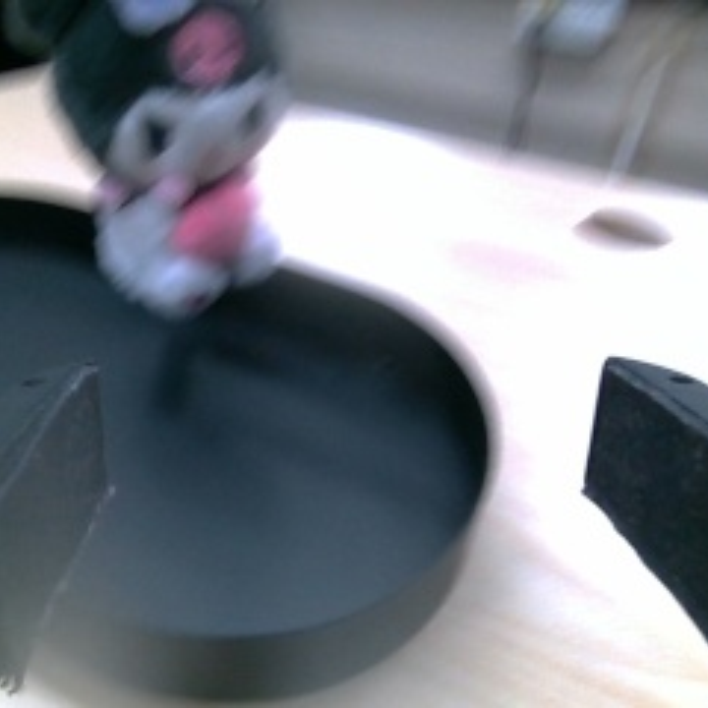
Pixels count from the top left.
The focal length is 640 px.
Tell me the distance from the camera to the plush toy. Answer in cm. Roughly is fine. approximately 17 centimetres
